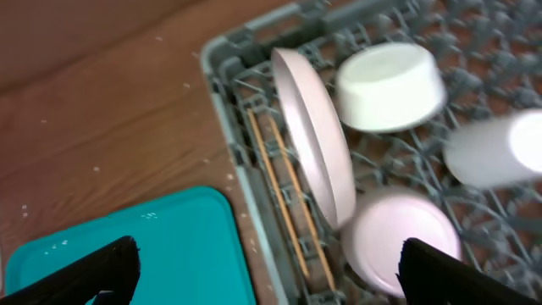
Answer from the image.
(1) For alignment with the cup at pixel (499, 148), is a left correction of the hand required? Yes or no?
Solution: No.
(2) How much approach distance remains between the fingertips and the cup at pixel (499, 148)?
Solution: About 15.7 cm.
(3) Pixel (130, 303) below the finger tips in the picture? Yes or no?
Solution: Yes.
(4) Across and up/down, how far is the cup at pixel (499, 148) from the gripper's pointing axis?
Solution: 20.9 cm to the right / 3.0 cm down.
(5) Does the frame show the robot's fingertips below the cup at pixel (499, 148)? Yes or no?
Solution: Yes.
